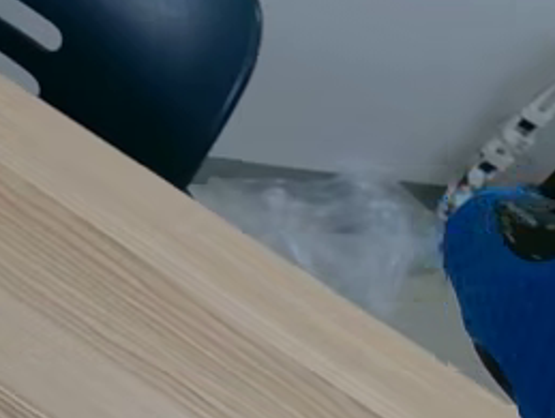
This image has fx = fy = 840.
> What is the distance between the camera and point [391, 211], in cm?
Approximately 183.3 centimeters.
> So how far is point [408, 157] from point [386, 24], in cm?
40.6 centimeters or so.
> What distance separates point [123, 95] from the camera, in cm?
67.7 centimeters or so.
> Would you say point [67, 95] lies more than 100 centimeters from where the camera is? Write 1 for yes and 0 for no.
0
